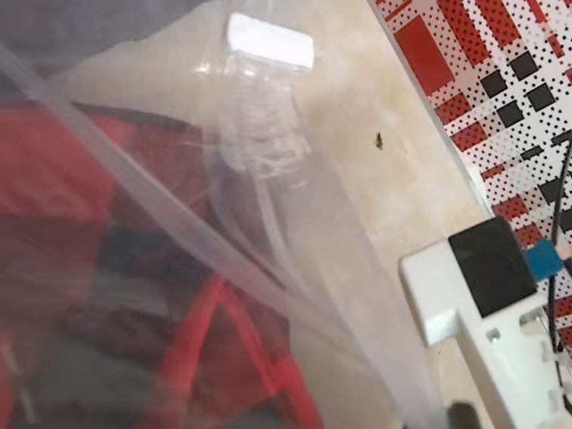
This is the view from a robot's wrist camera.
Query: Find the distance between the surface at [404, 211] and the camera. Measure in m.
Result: 0.343 m
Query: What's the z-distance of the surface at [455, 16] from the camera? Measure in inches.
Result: 16.8 in
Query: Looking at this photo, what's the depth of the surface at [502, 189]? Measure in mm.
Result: 462 mm
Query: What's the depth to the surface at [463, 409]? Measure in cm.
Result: 9.0 cm
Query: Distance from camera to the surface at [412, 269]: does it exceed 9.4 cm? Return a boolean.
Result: True
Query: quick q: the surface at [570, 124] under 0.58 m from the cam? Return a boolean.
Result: True
